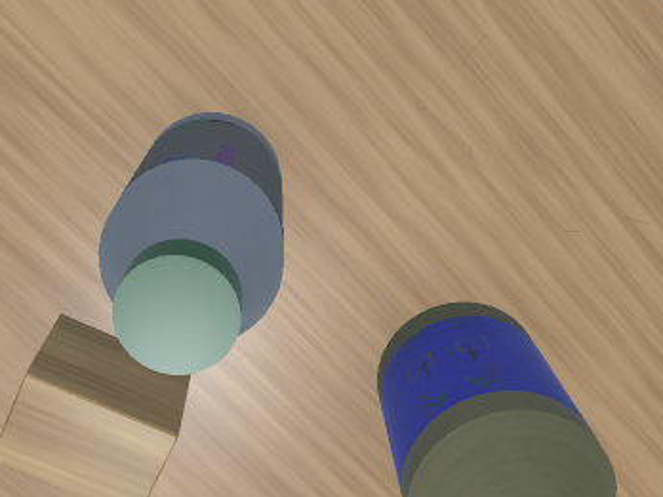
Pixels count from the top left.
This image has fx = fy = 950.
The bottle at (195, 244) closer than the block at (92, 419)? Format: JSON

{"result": true}

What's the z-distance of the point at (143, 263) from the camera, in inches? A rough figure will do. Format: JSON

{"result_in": 8}

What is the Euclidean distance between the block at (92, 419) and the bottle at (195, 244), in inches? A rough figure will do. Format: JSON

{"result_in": 5}

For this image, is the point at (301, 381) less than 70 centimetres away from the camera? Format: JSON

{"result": true}

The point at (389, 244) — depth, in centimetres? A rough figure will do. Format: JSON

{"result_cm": 36}

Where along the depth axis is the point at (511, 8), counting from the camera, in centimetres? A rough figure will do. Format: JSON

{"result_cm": 34}

